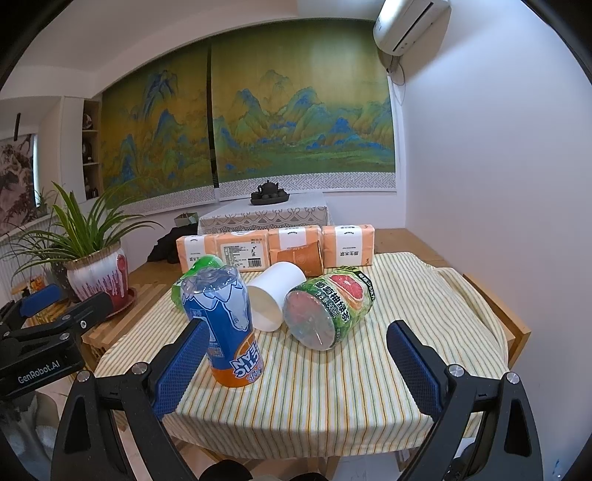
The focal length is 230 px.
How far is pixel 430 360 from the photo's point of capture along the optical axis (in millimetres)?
71

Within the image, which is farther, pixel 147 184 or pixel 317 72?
pixel 147 184

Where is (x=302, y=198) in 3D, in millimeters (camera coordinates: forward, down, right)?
(1412, -366, 35)

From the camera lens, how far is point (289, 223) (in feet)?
3.749

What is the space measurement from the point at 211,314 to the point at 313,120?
5.775ft

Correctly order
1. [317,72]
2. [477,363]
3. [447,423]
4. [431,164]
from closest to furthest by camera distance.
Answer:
[447,423], [477,363], [431,164], [317,72]

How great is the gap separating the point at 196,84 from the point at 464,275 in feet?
7.211

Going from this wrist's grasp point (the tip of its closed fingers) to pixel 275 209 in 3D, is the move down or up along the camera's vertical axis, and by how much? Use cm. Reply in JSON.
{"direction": "up", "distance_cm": 27.8}

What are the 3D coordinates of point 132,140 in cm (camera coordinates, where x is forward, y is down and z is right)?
(158.8, -114.9, -162.3)

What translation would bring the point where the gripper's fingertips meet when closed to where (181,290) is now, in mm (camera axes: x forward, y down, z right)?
(63, -5, -109)

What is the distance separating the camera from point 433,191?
1.248 m

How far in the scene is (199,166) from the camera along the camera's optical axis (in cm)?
169.4

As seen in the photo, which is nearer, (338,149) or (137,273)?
(137,273)

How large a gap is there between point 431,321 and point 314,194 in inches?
55.13

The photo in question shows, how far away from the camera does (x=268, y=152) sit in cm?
166.2

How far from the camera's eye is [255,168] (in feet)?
5.632

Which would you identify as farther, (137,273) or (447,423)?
(137,273)

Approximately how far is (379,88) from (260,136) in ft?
3.441

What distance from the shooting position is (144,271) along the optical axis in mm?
1317

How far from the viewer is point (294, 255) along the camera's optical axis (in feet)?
1.431

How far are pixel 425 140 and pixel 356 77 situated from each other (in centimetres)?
76.8

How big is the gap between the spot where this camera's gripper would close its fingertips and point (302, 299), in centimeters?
12.4

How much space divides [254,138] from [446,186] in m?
1.426

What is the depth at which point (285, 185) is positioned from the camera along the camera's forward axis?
1759 mm

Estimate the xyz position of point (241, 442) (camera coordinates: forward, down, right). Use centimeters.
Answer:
(18.1, 20.1, -6.0)

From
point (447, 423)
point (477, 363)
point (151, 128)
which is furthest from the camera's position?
point (151, 128)

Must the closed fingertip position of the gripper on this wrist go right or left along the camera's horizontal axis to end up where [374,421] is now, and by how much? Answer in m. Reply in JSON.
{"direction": "right", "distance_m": 0.072}
